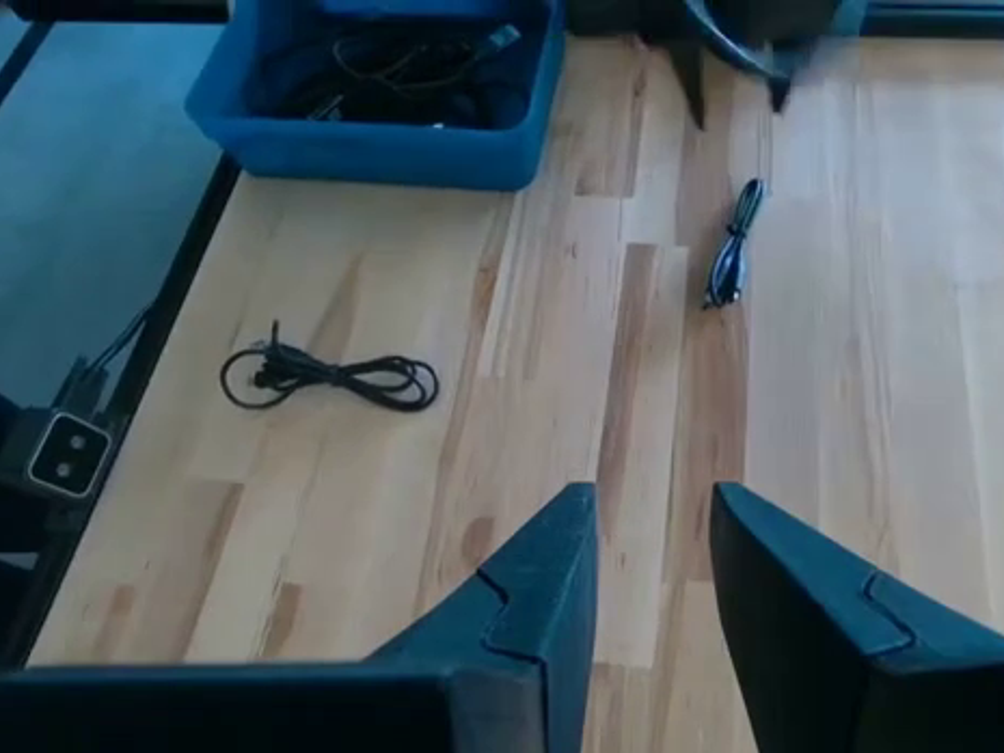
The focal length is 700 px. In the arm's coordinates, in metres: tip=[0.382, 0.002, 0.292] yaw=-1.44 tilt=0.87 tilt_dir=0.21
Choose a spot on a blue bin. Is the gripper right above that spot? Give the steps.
Blue bin: at (460, 158)
Spot straight below the gripper: (669, 698)
Gap right in the image ~ -0.133 m
Gap up in the image ~ 0.351 m
Image right, in the arm's axes = (cos(yaw), sin(yaw)) = (cos(-1.44), sin(-1.44)) = (0.130, -0.991)
Image up, in the arm's axes = (-sin(yaw), cos(yaw)) = (0.991, 0.130)
Move = gap right * image right + gap up * image up = -0.133 * (0.130, -0.991) + 0.351 * (0.991, 0.130) = (0.331, 0.177) m
New position = tip + move = (0.382, 0.002) + (0.331, 0.177) = (0.713, 0.179) m
Length of the move = sqrt(0.331**2 + 0.177**2) = 0.375 m
Lined up (within 0.02 m)? 0.375 >= 0.02, so no
